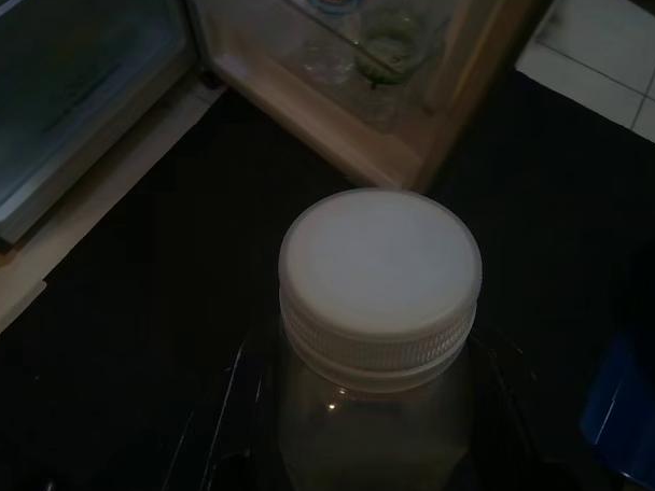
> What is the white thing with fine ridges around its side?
A screw-on lid
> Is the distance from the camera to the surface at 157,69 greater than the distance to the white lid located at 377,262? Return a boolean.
true
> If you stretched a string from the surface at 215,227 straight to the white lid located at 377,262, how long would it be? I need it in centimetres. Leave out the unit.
37.8
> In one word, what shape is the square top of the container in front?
Round
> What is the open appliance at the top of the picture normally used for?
It is used to keep food and drinks cold.
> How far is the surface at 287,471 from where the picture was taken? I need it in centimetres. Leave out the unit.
7.9
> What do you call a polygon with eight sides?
An octagon
